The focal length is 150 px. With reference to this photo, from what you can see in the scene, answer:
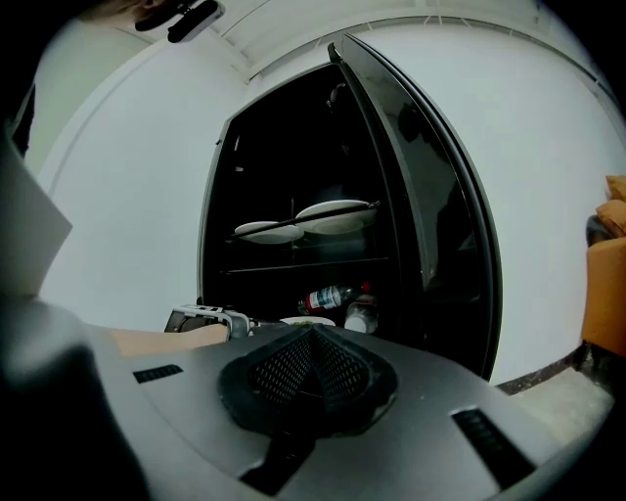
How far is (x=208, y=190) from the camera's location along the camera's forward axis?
27.0cm

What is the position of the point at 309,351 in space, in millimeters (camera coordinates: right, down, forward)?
(-3, 74, 94)

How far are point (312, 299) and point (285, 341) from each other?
33.7 centimetres

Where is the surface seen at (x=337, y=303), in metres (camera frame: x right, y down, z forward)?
(0.066, 0.144, 0.377)

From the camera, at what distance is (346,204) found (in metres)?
0.184

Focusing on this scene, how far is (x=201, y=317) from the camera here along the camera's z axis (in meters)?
0.157

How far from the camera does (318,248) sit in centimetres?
45.0

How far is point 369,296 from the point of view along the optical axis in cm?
33.3

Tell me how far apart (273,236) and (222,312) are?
0.583ft

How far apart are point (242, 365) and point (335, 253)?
1.291 feet

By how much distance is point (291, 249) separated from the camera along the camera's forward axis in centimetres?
49.1

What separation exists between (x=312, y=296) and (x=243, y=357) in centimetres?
36.5

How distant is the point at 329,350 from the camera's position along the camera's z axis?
0.081 meters

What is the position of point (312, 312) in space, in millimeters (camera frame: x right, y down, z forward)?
(-2, 180, 403)

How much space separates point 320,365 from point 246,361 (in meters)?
0.059

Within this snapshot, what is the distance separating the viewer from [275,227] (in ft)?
0.761

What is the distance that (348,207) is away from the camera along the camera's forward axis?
0.186 meters
